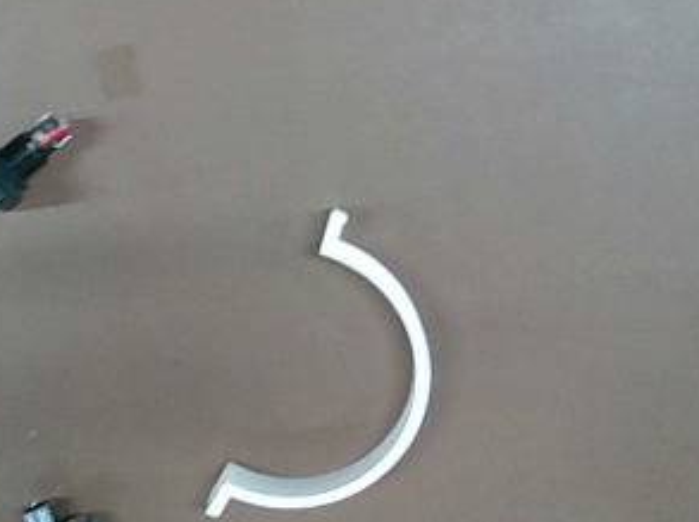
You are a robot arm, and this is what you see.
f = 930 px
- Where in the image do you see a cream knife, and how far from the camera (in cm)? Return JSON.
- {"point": null, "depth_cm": null}
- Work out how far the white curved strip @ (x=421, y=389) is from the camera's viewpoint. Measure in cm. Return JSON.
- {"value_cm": 54.1}
